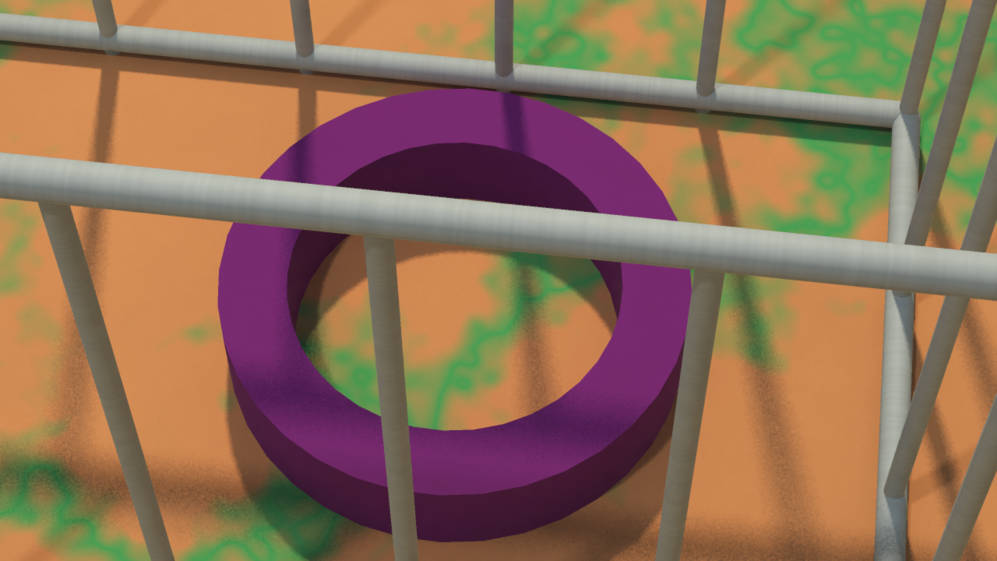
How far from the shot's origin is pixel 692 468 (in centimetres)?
39.8

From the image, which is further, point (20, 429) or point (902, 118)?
point (902, 118)

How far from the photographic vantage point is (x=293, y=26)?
1.862 feet

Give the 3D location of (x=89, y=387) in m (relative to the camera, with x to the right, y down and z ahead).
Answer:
(-0.095, 0.025, 0.535)

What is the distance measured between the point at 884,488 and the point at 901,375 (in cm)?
2.9

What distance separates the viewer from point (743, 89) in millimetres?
569

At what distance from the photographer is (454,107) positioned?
1.794 ft

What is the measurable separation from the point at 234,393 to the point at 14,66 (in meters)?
0.11

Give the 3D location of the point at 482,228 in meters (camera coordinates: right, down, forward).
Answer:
(-0.002, -0.008, 0.338)

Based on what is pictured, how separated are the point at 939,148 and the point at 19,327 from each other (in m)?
0.22

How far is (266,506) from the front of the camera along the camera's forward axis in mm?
520

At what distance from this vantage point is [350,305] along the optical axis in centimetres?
54.7

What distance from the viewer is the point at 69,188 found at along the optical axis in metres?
0.34

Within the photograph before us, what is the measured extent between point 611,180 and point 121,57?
0.14m

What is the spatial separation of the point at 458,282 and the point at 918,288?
22.6 cm

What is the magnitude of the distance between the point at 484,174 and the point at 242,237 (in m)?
0.06

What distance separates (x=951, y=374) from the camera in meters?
0.54

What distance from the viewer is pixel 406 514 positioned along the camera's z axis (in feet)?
1.40

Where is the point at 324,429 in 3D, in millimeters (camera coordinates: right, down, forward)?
(-38, 32, 503)
